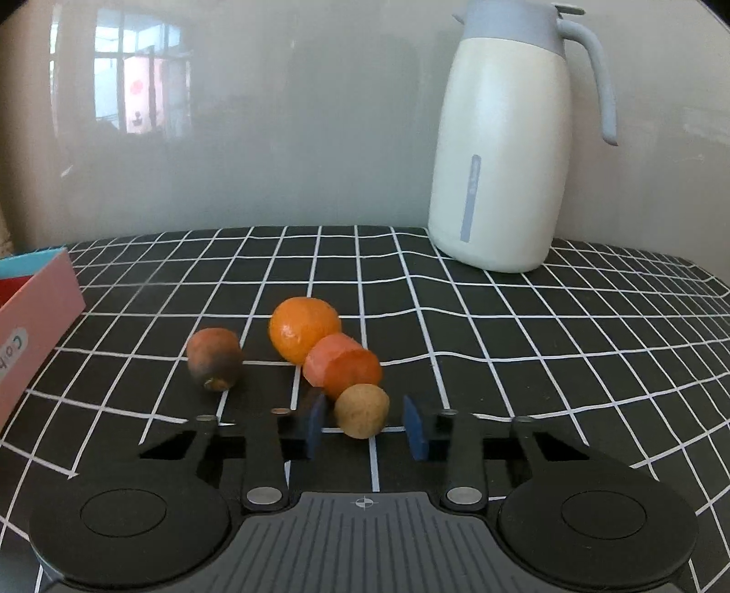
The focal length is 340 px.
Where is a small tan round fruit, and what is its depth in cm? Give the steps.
Position in the image: (362, 411)
Endpoints: (355, 438), (366, 383)
Span in the image = sqrt((366 - 355)**2 + (438 - 383)**2) = 56 px
Real span ~ 2.5 cm
Depth = focal length * real span / span in the image = 340 * 2.5 / 56 = 15.2 cm
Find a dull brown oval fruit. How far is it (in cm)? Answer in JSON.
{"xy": [215, 358], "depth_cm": 15.4}
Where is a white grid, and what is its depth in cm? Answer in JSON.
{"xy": [548, 342], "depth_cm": 21.1}
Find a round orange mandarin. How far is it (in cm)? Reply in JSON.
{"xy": [304, 333], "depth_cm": 16.6}
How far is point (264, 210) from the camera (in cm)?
36.8
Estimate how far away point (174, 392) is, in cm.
16.2
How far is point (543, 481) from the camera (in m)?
0.060
